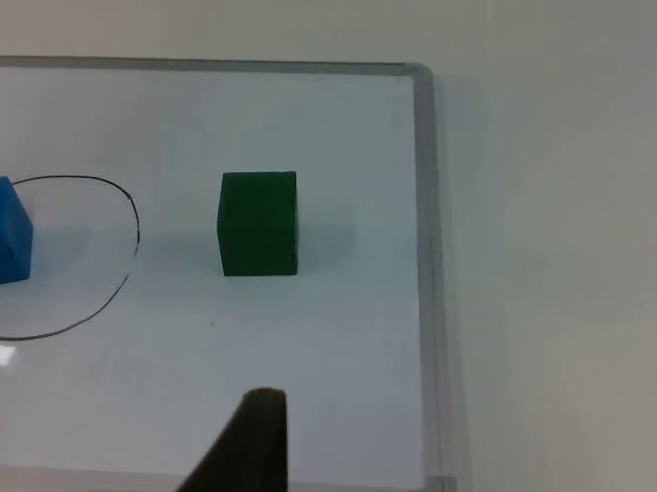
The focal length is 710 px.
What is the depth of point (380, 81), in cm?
60.6
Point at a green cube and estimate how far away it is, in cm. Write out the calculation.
Position in the image: (257, 214)
Opposite edges: (257, 172), (257, 275)
Apparent span = 275 - 172 = 103 px
Actual span ≈ 6.7 cm
Distance = focal length × actual span / apparent span = 710 × 6.7 / 103 = 46.2 cm
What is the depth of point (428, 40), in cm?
64.9
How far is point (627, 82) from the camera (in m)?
0.60
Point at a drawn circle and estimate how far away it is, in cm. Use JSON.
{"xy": [86, 214], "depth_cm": 51.4}
